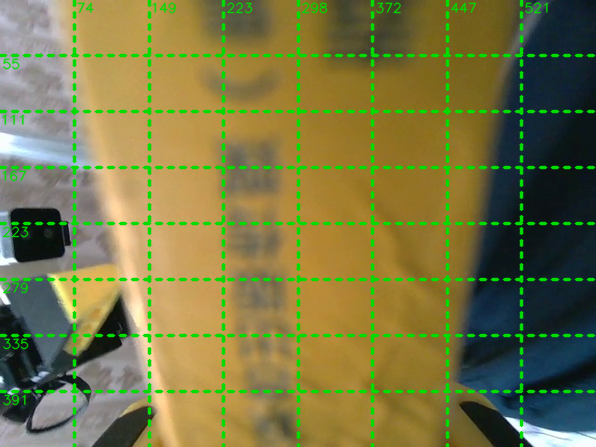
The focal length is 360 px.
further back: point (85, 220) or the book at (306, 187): point (85, 220)
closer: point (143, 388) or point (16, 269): point (16, 269)
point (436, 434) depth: 5.4 cm
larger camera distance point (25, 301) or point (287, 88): point (25, 301)
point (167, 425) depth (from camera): 5.5 cm
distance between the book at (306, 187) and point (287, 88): 1.3 cm
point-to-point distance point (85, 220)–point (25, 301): 62.2 cm
